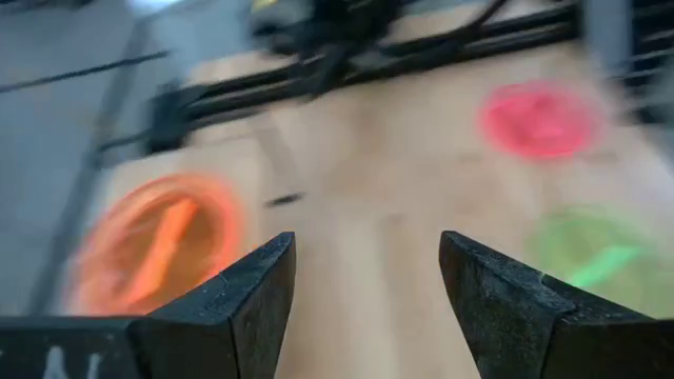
Prompt: Give the depth of the spot at pixel <0, 103> relative to the camera.
Response: Depth: 224.9 cm.

Prompt: How far from the camera would you say the spot at pixel <248, 71> is?
Response: Close to 68.4 cm.

Prompt: Does the camera see the spot at pixel <240, 344> from a shorter distance than the spot at pixel <15, 241>? (Y/N)
Response: Y

Prompt: What's the depth of the spot at pixel <301, 225> in this frame?
Response: Estimated at 49.2 cm.

